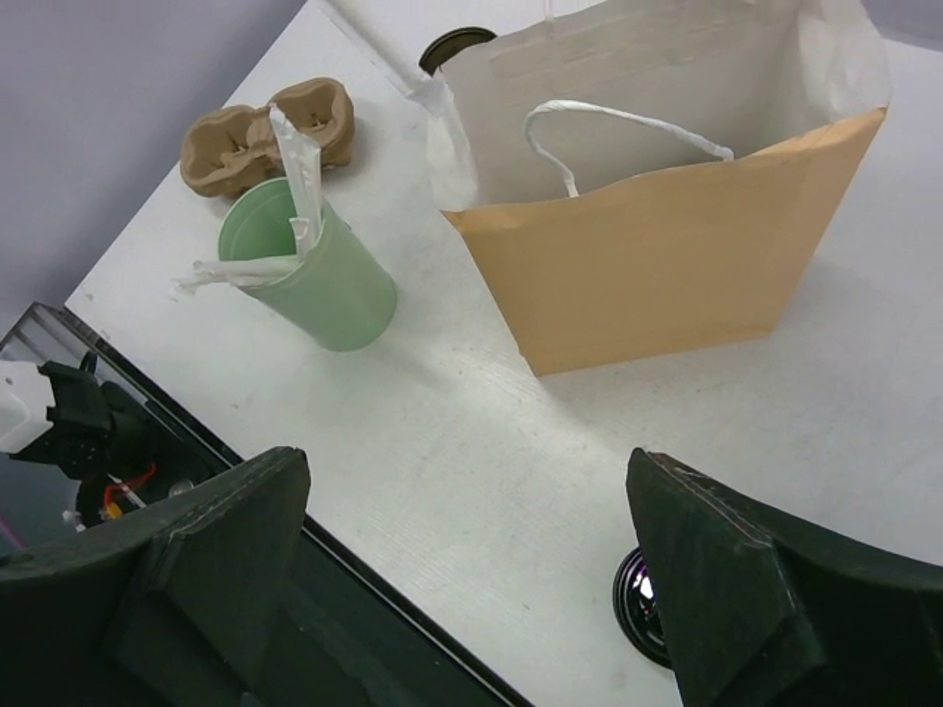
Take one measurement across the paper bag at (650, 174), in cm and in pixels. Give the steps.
True span: about 21.5 cm
Edge pixels: (443, 210), (874, 136)
Span in the image = sqrt((874 - 443)^2 + (210 - 136)^2) = 437 px
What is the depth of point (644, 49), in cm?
35.7
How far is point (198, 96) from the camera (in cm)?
80.3
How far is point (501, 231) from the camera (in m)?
0.311
